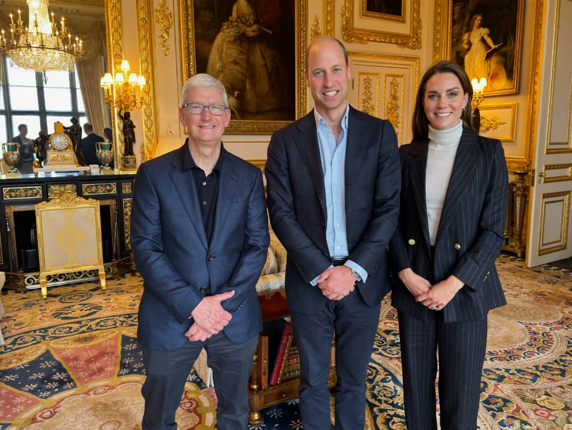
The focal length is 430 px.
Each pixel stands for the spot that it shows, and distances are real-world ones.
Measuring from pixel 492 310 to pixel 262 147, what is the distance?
3.50m

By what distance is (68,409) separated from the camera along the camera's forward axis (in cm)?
242

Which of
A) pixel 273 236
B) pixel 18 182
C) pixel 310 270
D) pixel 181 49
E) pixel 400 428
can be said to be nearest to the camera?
pixel 310 270

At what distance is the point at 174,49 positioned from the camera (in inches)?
206

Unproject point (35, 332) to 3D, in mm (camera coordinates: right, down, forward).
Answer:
(-1981, 927, 3444)

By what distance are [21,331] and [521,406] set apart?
11.8 ft

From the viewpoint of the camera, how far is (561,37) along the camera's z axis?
4730 mm

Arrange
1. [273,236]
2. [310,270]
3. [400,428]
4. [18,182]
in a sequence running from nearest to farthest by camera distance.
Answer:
1. [310,270]
2. [400,428]
3. [273,236]
4. [18,182]

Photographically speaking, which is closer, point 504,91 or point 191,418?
point 191,418

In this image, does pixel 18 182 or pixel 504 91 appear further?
pixel 504 91

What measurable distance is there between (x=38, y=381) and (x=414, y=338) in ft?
7.73

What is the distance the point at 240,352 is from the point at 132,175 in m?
3.61

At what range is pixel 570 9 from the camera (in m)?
4.74

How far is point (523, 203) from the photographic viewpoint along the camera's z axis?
5.42m

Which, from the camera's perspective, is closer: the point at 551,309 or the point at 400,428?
the point at 400,428

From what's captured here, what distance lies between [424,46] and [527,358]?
5416 millimetres

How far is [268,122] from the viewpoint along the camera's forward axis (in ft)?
19.3

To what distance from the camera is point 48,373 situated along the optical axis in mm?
2821

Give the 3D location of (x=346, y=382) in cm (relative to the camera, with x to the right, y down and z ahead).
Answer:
(24, 68, 175)

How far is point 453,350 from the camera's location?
163 cm

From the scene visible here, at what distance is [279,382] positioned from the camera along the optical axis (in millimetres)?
2360

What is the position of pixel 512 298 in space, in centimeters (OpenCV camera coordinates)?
(215, 79, 406)

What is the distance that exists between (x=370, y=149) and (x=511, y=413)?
68.9 inches
